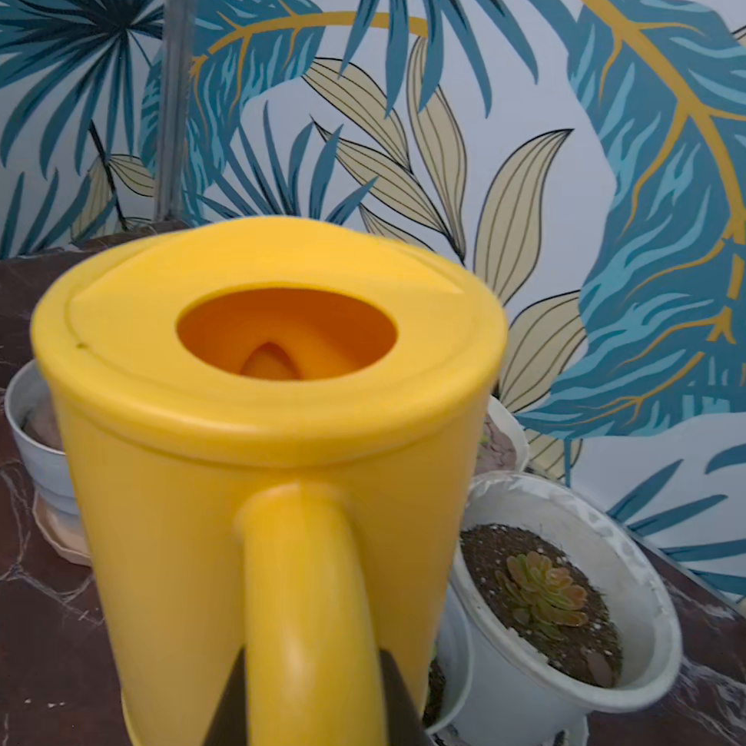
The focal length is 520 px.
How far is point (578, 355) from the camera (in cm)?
62.2
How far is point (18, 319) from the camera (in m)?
0.621
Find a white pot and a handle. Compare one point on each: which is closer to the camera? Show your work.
White pot: pixel (455, 641), depth ≈ 34.5 cm
Handle: pixel (316, 701), depth ≈ 5.6 cm
Comparison: 5.6 < 34.5
Answer: handle
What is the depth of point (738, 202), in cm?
49.1
